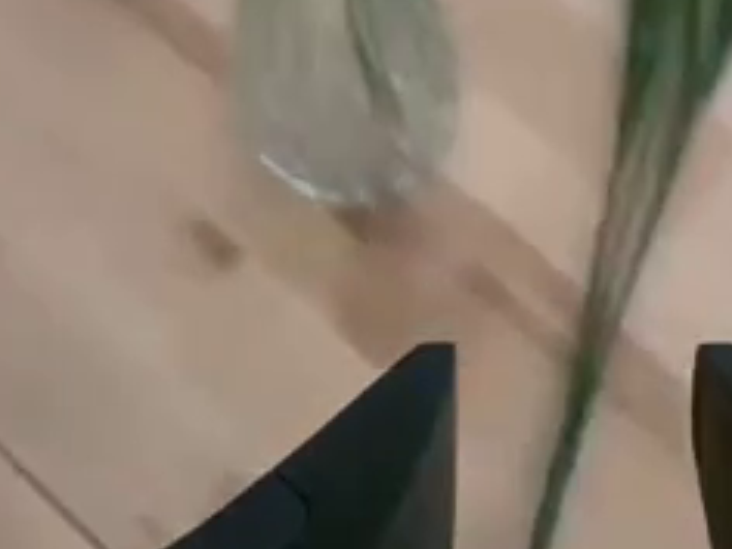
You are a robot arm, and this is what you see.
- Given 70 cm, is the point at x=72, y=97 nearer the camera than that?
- yes
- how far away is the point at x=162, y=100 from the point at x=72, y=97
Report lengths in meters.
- about 0.029 m
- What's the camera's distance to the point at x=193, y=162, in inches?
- about 13.2 in
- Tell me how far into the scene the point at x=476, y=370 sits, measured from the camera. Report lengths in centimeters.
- about 31.0 cm
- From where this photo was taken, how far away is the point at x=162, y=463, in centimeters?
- about 30.9 cm
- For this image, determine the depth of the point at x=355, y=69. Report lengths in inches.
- about 13.3 in
